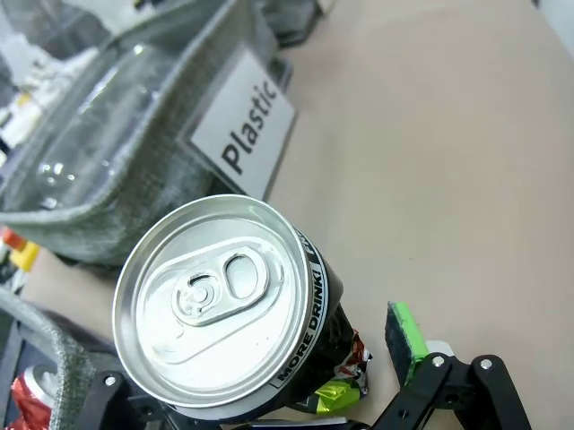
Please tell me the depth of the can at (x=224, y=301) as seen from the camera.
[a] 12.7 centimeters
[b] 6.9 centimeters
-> b
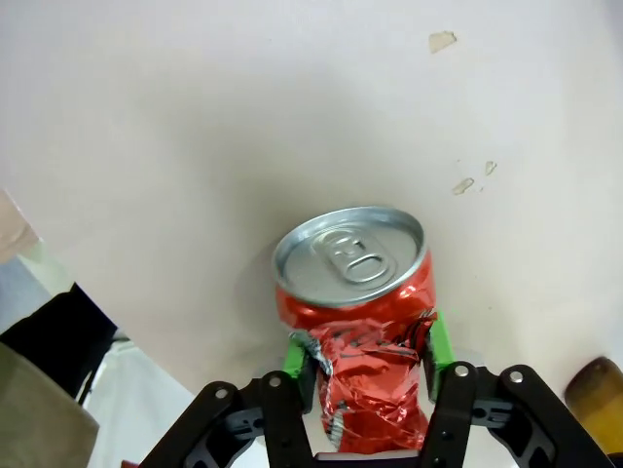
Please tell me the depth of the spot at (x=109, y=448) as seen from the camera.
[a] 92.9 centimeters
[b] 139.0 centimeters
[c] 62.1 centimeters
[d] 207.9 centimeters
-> a
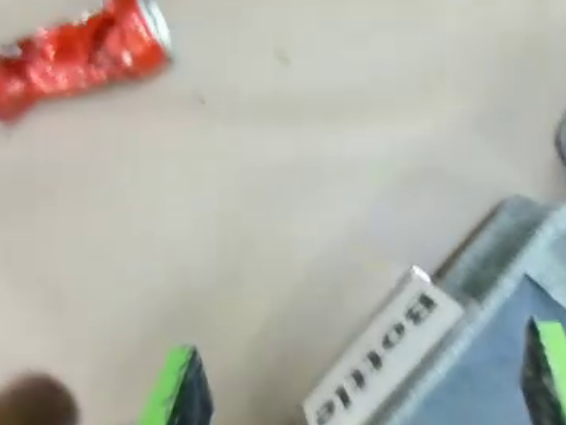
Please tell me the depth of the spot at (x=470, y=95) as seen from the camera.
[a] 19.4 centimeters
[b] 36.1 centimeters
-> b
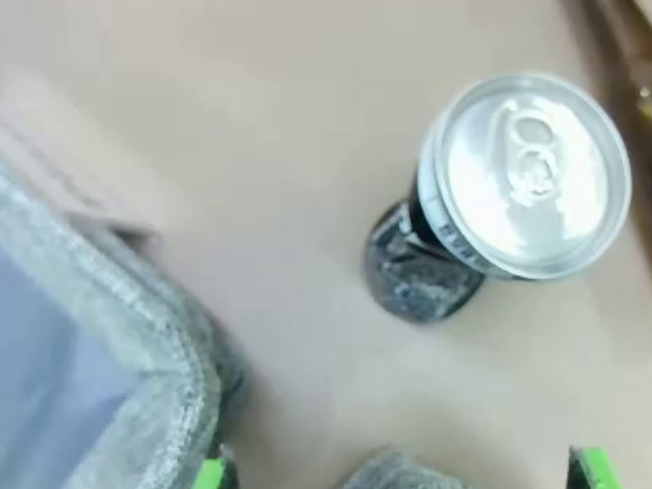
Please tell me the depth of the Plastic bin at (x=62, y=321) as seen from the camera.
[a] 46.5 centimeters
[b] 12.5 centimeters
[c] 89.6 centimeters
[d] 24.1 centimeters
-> d
